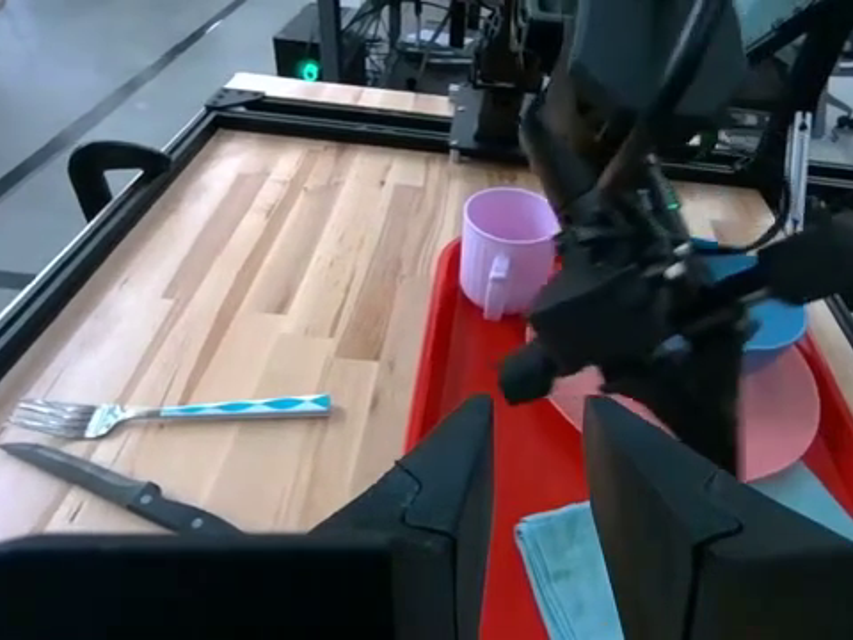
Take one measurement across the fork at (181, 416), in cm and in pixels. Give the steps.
True span ≈ 22.1 cm
Edge pixels: (9, 419), (327, 415)
Span in pixels = √((327 - 9)² + (419 - 415)²) = 318 px
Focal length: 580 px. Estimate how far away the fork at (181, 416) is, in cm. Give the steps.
Distance = focal length · true span / span in pixels = 580 · 22.1 / 318 = 40.3 cm
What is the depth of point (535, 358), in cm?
30.2
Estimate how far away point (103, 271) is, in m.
0.525
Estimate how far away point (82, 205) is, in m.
0.624
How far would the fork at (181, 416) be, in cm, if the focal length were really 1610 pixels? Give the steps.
Distance = focal length · true span / span in pixels = 1610 · 22.1 / 318 = 111.9 cm
